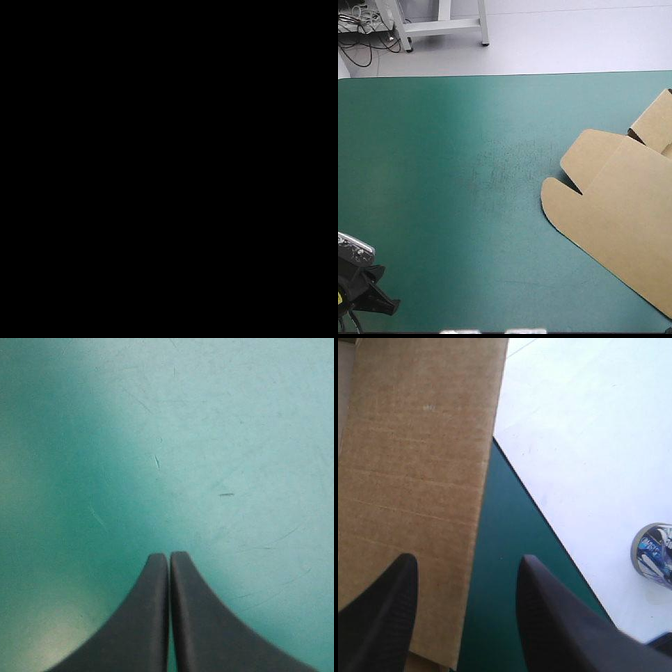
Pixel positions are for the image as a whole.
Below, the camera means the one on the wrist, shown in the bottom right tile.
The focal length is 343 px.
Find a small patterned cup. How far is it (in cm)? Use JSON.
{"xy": [663, 550], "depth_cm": 27.3}
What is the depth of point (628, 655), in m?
0.065
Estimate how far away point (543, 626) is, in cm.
8.9
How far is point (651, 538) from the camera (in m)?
0.291
